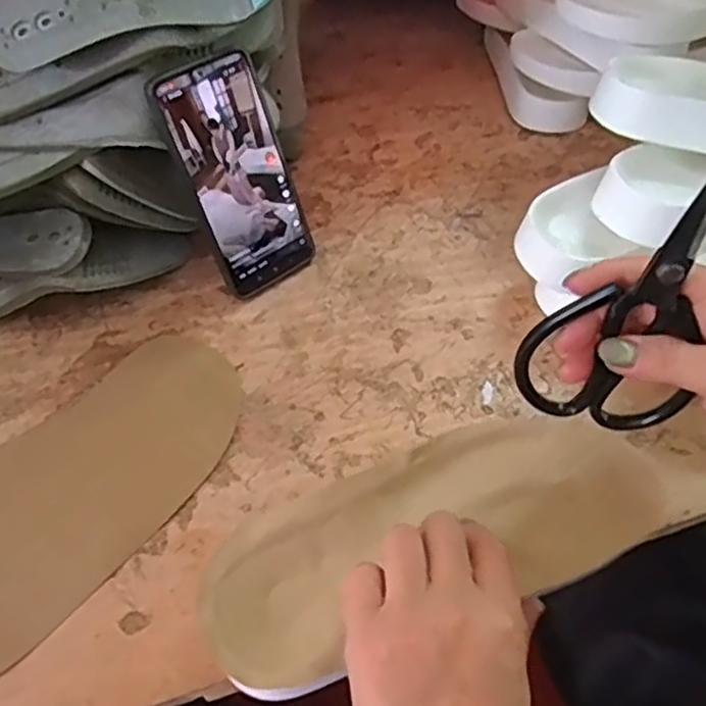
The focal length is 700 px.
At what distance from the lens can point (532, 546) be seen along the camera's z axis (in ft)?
1.231

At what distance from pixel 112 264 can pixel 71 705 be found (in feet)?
0.974

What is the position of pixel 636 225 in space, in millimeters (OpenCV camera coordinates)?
(181, -81, 445)

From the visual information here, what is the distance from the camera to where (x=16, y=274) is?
0.494 meters

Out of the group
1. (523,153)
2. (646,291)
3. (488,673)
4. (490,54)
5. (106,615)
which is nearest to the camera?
(488,673)

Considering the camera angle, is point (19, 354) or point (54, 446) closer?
point (54, 446)

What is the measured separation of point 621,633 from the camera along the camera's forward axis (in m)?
0.549

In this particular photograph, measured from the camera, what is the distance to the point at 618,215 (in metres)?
0.452

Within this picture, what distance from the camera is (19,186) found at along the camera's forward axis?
0.473m

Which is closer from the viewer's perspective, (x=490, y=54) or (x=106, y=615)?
(x=106, y=615)

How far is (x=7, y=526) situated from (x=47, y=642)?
83 millimetres

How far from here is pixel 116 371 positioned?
0.488 m

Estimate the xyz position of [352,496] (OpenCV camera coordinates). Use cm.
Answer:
(0.0, 7.8, 38.0)

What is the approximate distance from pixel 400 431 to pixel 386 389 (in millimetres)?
35

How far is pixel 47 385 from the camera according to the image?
48.3 cm

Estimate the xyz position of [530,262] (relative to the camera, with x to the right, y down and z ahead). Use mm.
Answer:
(123, -63, 484)

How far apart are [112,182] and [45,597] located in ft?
0.921

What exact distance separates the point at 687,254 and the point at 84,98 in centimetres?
39.4

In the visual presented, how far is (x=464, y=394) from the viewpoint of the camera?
466 millimetres

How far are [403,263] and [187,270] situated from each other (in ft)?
0.561

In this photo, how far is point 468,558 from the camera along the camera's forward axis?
1.061 ft

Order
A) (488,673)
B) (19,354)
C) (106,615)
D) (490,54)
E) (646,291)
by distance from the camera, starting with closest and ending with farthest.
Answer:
(488,673), (646,291), (106,615), (19,354), (490,54)

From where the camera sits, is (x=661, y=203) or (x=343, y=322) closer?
(x=661, y=203)
